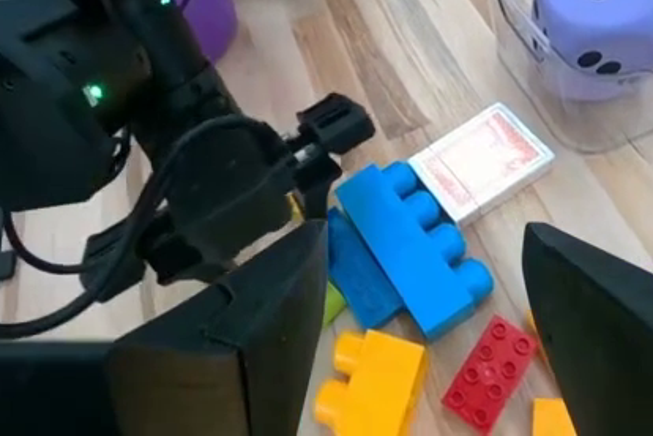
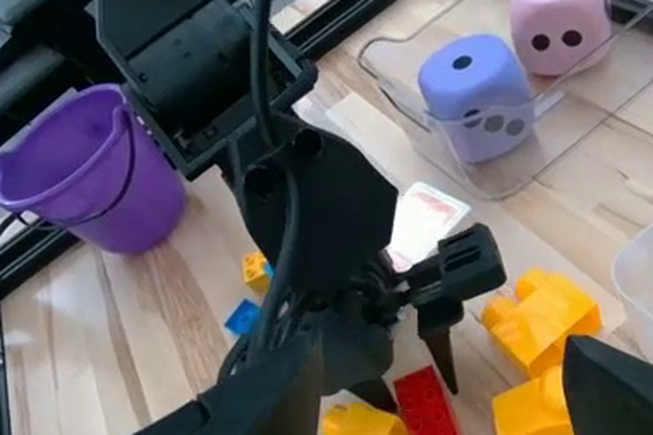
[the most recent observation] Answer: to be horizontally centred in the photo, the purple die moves left.
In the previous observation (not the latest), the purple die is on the right.
